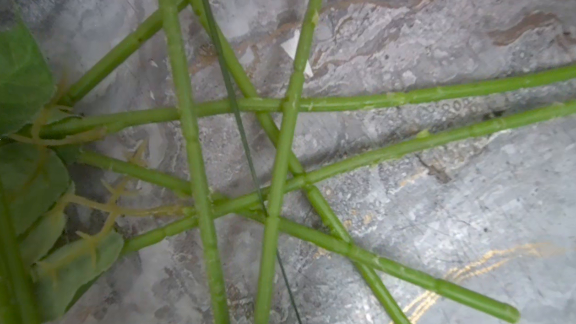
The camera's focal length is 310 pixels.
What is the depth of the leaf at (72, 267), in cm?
11.0
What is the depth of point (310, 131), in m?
0.131
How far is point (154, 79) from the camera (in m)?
0.129
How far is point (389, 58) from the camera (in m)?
0.132
